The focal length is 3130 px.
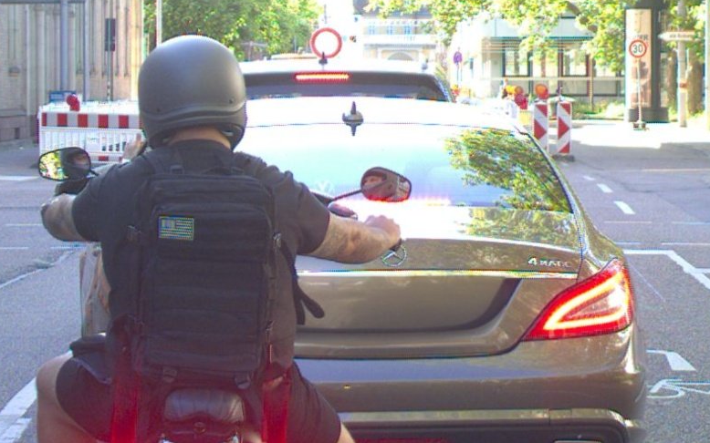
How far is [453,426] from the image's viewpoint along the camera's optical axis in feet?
31.4

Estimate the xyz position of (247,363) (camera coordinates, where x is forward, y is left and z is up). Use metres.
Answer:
(7.11, 0.24, -0.32)

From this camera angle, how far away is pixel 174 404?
7199mm

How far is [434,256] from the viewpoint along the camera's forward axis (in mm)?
9674

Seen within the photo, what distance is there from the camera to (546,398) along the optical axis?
9.66 metres

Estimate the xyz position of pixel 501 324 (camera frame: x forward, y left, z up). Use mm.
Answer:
(9620, -449, -317)

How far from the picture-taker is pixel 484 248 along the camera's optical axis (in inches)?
387

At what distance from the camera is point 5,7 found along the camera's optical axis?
63.7m

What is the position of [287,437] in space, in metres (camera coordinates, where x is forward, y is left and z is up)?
(7.28, 0.16, -0.50)

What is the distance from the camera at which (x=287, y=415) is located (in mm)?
7172

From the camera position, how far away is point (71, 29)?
7392cm

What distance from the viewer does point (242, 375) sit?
23.3 feet
